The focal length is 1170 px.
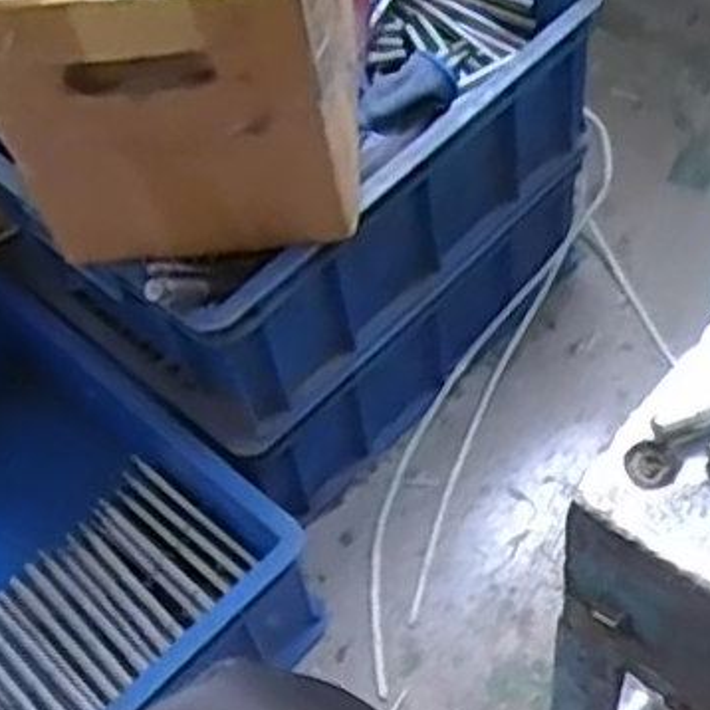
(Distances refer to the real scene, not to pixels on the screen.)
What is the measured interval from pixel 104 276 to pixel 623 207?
0.531 m

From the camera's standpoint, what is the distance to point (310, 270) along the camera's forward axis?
76.6 centimetres

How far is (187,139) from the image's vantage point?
0.689 metres

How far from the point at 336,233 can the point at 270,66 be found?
5.39 inches

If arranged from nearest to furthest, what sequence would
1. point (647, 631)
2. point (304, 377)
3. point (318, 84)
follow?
point (647, 631), point (318, 84), point (304, 377)

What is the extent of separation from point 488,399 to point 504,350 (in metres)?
0.048

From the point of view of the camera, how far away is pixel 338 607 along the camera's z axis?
2.994 feet

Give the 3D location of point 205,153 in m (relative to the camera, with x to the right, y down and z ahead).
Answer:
(-0.085, -0.116, 0.698)

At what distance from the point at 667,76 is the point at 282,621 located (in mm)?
684

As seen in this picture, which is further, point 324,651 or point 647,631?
point 324,651

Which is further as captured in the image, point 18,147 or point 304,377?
point 304,377

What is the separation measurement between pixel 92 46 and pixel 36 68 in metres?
0.034

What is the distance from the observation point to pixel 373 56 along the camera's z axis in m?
0.919

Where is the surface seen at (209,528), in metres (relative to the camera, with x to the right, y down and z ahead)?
(-0.106, 0.128, 0.877)

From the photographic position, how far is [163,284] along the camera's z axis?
0.699 m

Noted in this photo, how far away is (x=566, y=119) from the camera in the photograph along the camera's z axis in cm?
91.0

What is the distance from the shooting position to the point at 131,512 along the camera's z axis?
0.888 metres

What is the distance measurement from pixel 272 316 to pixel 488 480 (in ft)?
0.930

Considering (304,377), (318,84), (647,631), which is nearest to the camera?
(647,631)

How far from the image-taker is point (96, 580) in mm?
879

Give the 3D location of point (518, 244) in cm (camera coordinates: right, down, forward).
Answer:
(13.6, -9.1, 96.2)

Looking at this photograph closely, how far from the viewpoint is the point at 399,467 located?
3.175 ft
